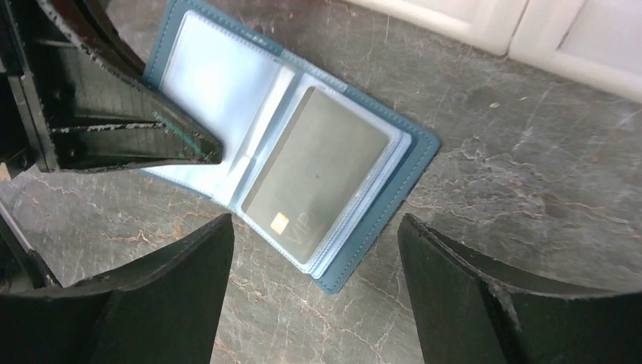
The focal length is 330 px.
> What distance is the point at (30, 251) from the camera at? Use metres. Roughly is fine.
about 0.36 m
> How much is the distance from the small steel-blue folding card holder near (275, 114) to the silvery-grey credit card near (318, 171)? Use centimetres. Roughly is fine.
about 4 cm
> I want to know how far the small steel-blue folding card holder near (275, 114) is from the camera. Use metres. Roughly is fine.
about 0.18 m
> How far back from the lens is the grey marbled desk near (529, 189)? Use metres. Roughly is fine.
about 0.14 m
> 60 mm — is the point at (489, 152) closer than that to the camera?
no
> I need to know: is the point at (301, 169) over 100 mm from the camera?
yes
